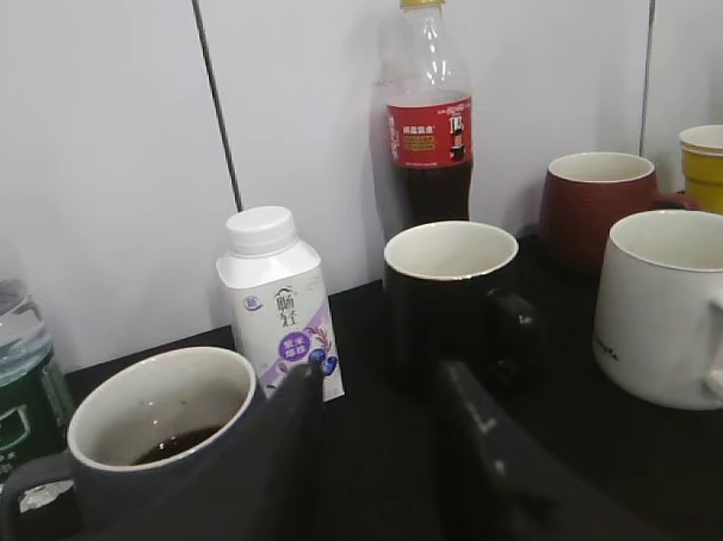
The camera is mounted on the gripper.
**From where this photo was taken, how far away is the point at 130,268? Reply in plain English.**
I'd say 16.9 in.

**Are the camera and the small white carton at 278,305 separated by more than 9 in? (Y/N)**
Y

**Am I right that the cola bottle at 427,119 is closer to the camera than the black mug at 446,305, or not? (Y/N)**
N

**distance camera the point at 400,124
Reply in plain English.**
Depth: 16.4 in.

